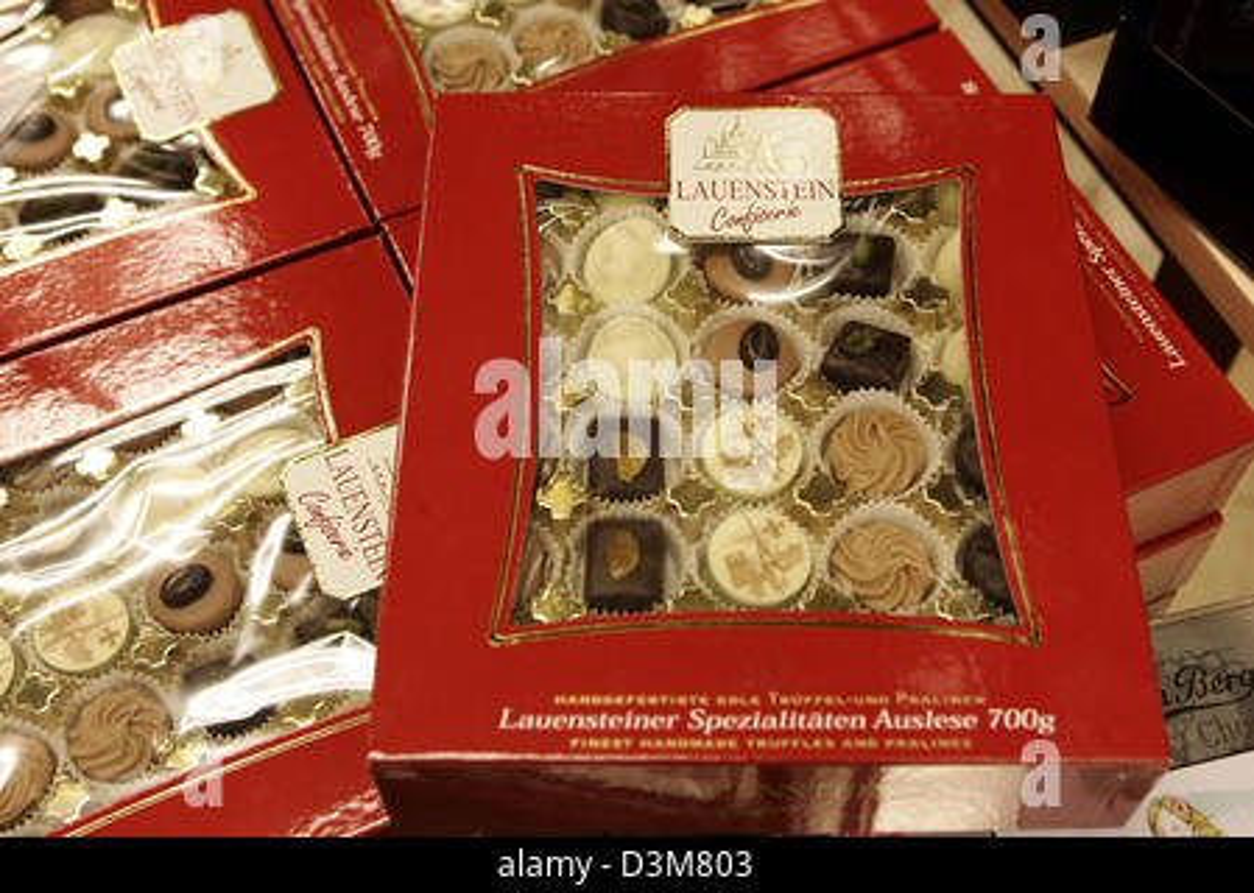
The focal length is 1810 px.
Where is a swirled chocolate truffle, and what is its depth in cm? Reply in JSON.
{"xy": [878, 453], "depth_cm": 57.3}
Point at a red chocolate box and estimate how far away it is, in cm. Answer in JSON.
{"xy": [780, 570], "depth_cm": 55.6}
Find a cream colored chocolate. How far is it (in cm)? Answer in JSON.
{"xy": [752, 453], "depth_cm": 57.3}
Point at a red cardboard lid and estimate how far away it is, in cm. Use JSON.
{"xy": [786, 654], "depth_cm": 51.3}
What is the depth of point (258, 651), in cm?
59.4
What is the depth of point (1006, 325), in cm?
55.9
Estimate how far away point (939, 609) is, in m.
0.533
